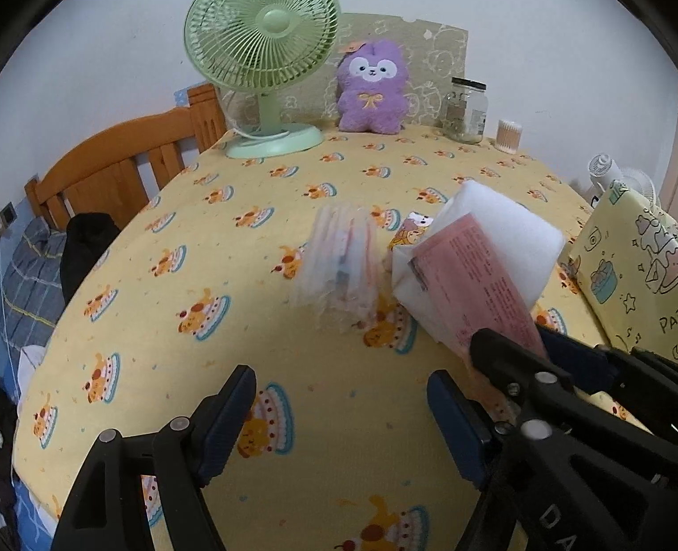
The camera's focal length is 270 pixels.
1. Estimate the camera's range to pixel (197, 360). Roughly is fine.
14 centimeters
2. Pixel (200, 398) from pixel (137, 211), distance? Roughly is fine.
81 centimeters
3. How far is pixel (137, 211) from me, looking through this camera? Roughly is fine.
66 centimeters
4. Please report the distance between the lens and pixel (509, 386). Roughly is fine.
7 centimeters
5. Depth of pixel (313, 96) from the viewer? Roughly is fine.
52 centimeters
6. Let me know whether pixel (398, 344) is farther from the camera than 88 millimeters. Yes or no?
yes
